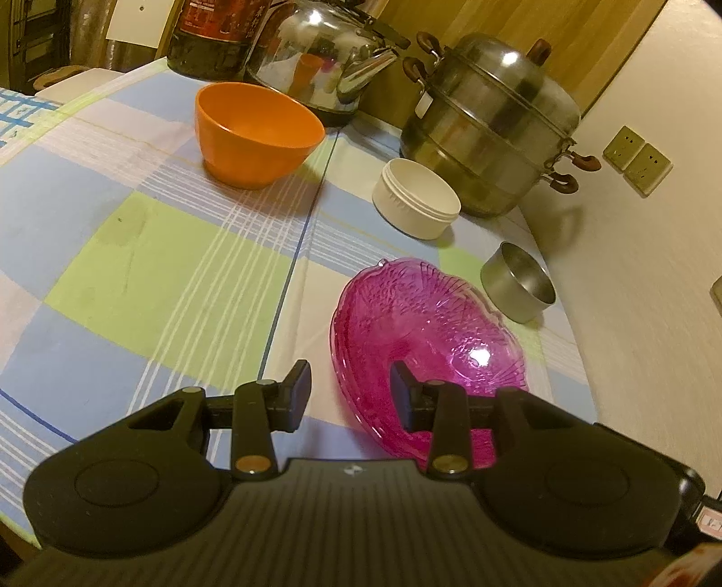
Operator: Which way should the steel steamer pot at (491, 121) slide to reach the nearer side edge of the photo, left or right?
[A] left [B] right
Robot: B
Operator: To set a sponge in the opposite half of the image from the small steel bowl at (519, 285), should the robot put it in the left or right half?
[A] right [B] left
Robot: B
